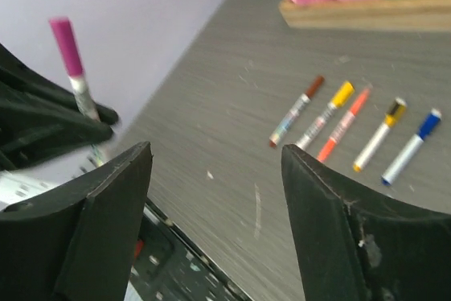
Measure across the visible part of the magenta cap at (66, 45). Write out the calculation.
True size ≈ 3.9 cm
Endpoints: (58, 18), (77, 76)
Size in pixels = √((77 − 58)² + (76 − 18)²) = 61 px
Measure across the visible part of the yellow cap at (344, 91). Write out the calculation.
True size ≈ 3.9 cm
Endpoints: (335, 104), (351, 84)
Size in pixels = √((351 − 335)² + (104 − 84)²) = 26 px
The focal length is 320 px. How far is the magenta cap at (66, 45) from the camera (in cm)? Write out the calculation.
Depth = focal length × true size / size in pixels = 320 × 3.9 / 61 = 20.5 cm
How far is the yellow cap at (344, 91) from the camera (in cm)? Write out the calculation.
Depth = focal length × true size / size in pixels = 320 × 3.9 / 26 = 48.0 cm
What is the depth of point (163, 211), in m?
0.559
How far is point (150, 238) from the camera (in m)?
0.529
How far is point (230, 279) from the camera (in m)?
0.422
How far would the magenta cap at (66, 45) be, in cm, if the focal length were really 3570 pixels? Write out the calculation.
Depth = focal length × true size / size in pixels = 3570 × 3.9 / 61 = 228.2 cm
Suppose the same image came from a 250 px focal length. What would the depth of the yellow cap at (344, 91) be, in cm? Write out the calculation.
Depth = focal length × true size / size in pixels = 250 × 3.9 / 26 = 37.5 cm
